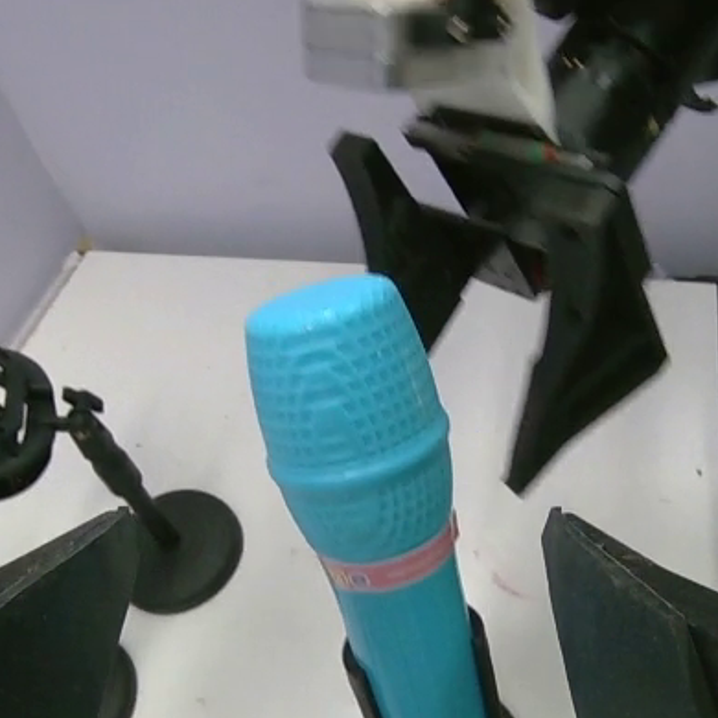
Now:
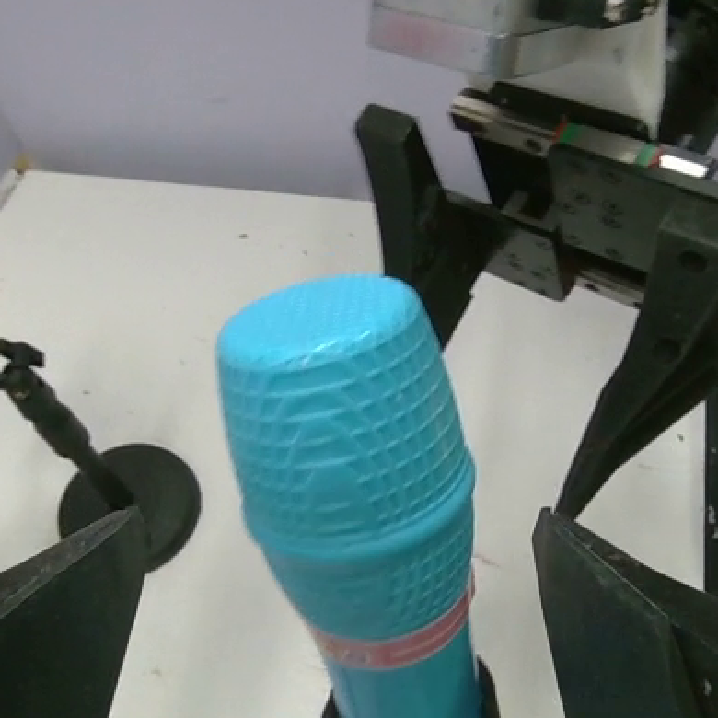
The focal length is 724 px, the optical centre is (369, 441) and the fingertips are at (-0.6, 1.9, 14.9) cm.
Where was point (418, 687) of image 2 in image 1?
[411, 610]
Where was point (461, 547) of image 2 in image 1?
[438, 483]
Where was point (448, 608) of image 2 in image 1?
[431, 537]
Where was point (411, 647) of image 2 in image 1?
[402, 569]
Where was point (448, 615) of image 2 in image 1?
[432, 544]
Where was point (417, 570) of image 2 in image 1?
[401, 495]
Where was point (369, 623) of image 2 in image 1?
[365, 542]
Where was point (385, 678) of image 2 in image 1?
[383, 600]
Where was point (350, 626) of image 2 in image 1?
[351, 546]
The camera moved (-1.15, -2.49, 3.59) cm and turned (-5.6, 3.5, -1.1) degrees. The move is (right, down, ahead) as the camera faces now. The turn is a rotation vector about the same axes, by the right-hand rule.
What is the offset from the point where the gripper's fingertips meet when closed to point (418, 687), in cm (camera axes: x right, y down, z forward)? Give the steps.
In image 1: (411, 610)
Lens distortion: small
Corrected for the turn = (411, 610) rotated by (5.6, -3.5, 1.1) degrees = (364, 537)
Shift in y = 537 - 687 = -150 px
Pixels from centre = 537 - 441 = 96 px
Depth = (focal length · move down - pixels from centre · move ahead) / shift = (724 · (-2.49) - 96 · 3.59) / (-150) = (-1802.76 - 344.64) / (-150) = -2147.4 / (-150) = 14.3 cm
Right of the camera = (x - centre x) · depth / focal length = (418 - 369) · 14.3 / 724 = 1.0 cm
Down from the camera = (y - centre y) · depth / focal length = (687 - 441) · 14.3 / 724 = 4.9 cm
Offset = (right, down, depth) - fingertips = (1.0, 4.9, 14.3) - (-0.6, 1.9, 14.9) = (1.6, 3.0, -0.6) cm
Between the fingers? maybe
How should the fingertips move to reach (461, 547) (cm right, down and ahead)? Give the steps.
In image 1: (438, 483)
Lens distortion: small
Corrected for the turn = (438, 483) rotated by (5.6, -3.5, 1.1) degrees = (393, 413)
Shift in y = 413 - 547 = -134 px
Pixels from centre = 413 - 441 = -28 px
Depth = (focal length · move down - pixels from centre · move ahead) / shift = (724 · (-2.49) - (-28) · 3.59) / (-134) = (-1802.76 - (-100.52)) / (-134) = -1702.24 / (-134) = 12.7 cm
Right of the camera = (x - centre x) · depth / focal length = (461 - 369) · 12.7 / 724 = 1.6 cm
Down from the camera = (y - centre y) · depth / focal length = (547 - 441) · 12.7 / 724 = 1.9 cm
Offset = (right, down, depth) - fingertips = (1.6, 1.9, 12.7) - (-0.6, 1.9, 14.9) = (2.2, 0.0, -2.2) cm
Between the fingers? maybe
